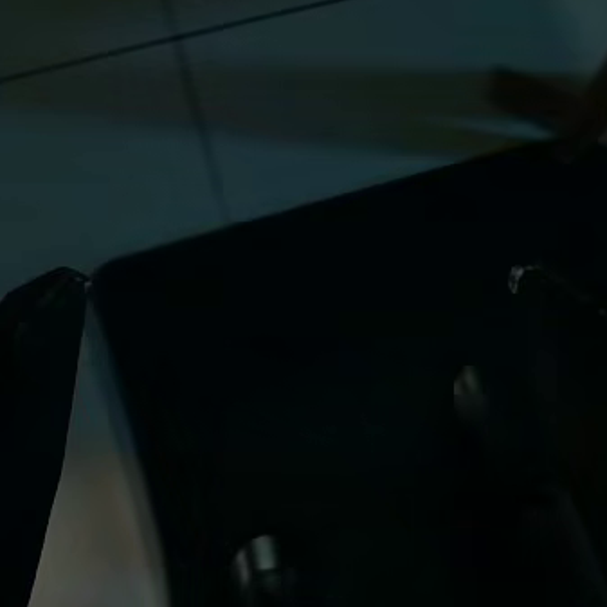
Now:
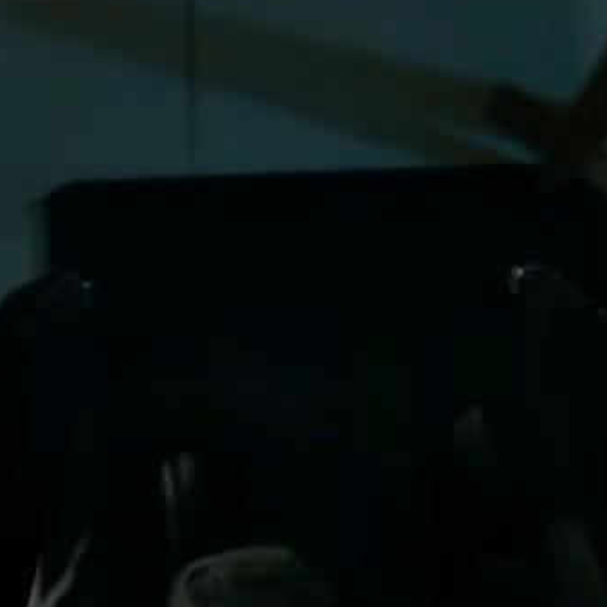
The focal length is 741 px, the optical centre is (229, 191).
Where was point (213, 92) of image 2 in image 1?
[226, 138]
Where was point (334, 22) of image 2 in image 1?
[325, 44]
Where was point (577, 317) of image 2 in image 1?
on the gripper
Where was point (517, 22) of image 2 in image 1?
[496, 7]
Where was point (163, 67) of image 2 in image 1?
[170, 124]
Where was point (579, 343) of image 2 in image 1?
on the gripper
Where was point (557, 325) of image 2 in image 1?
on the gripper
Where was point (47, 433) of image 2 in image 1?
on the gripper
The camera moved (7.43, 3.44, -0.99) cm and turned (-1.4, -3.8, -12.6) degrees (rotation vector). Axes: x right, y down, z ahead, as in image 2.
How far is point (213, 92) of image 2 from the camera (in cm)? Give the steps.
Match in image 1: (226, 138)
Lens distortion: small
Without the rotation = (226, 138) rotated by (1.4, 3.8, 12.6) degrees = (289, 126)
Disparity in x = 289 − 213 = 76 px
Pixels from centre = 289 − 229 = 60 px
Depth = (focal length × move right − pixels from centre × move ahead) ÷ disparity = (741 × 7.43 − 60 × (-0.99)) ÷ 76 = (5505.63 − (-59.4)) ÷ 76 = 5565.03 ÷ 76 = 73.2 cm
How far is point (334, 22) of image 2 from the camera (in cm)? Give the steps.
Match in image 1: (325, 44)
Lens distortion: small
Without the rotation = (325, 44) rotated by (1.4, 3.8, 12.6) degrees = (408, 54)
Disparity in x = 408 − 334 = 74 px
Pixels from centre = 408 − 229 = 179 px
Depth = (focal length × move right − pixels from centre × move ahead) ÷ disparity = (741 × 7.43 − 179 × (-0.99)) ÷ 74 = (5505.63 − (-177.21)) ÷ 74 = 5682.84 ÷ 74 = 76.8 cm
